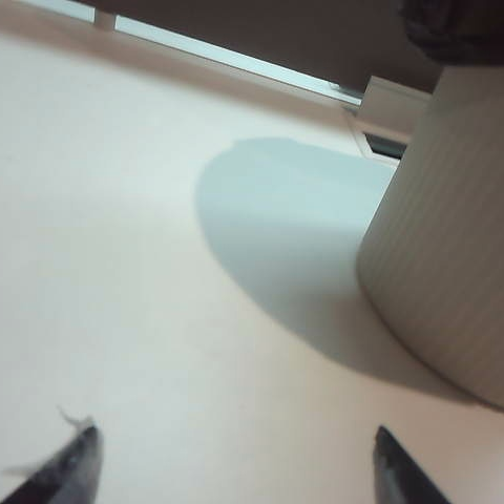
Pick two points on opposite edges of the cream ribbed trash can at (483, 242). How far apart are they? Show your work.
Physical span: about 19.1 cm
Opposite edges: (483, 67), (483, 399)
Span in the image = 399 - 67 = 332 px
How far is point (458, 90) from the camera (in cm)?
24.9
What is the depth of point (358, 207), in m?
0.436
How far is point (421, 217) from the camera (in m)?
0.280
